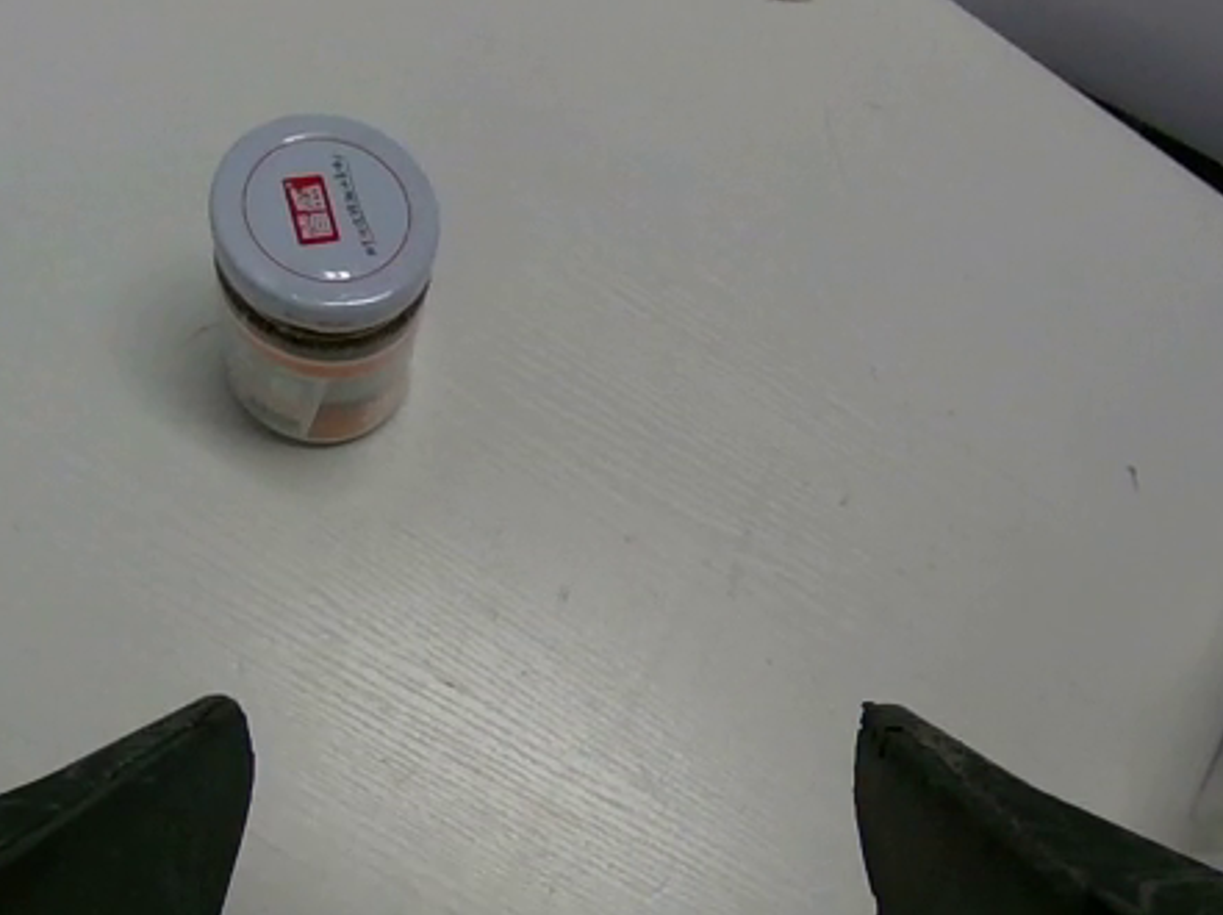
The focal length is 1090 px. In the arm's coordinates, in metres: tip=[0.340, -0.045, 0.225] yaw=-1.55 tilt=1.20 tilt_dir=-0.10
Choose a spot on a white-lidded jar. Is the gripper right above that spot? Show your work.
White-lidded jar: pixel (323, 273)
Going straight down, the gripper lands at: (371, 847)
Error right in the image ≈ -0.032 m
Error up in the image ≈ 0.141 m
Image right, in the arm's axes = (cos(yaw), sin(yaw)) = (cos(-1.55), sin(-1.55)) = (0.021, -1.000)
Image up, in the arm's axes = (-sin(yaw), cos(yaw)) = (1.000, 0.021)
Move = error right * image right + error up * image up = -0.032 * (0.021, -1.000) + 0.141 * (1.000, 0.021) = (0.140, 0.035) m
New position = tip + move = (0.340, -0.045) + (0.140, 0.035) = (0.480, -0.010) m
Distance to move = sqrt(0.140^2 + 0.035^2) = 0.144 m
Lined up (within 0.02 m)? 0.144 >= 0.02, so no
